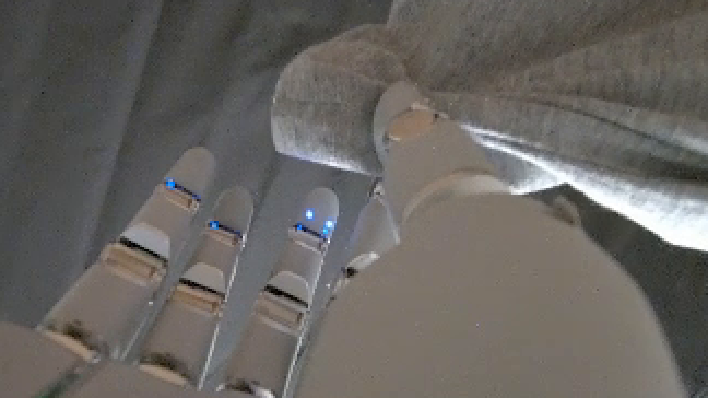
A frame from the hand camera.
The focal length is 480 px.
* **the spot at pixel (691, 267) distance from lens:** 36.0 inches
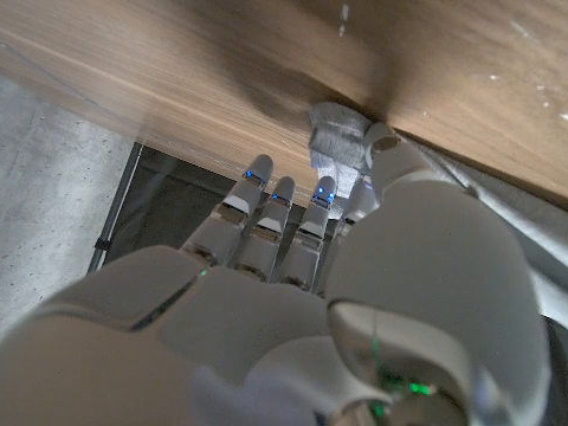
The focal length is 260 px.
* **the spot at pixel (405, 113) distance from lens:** 4.7 inches
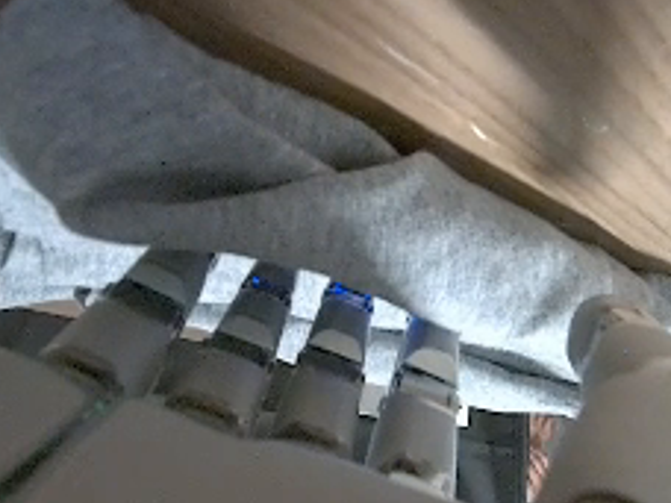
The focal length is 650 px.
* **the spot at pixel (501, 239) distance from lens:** 5.4 inches
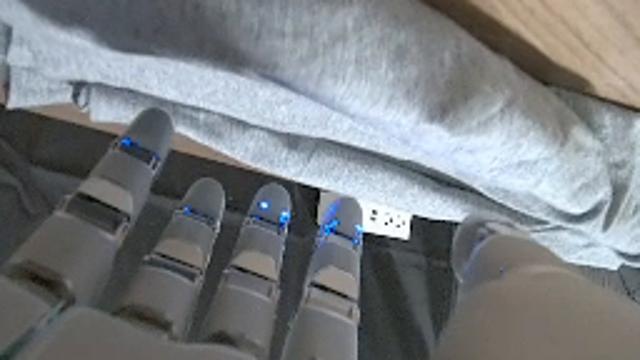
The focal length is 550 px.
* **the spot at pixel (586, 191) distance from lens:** 9.0 inches
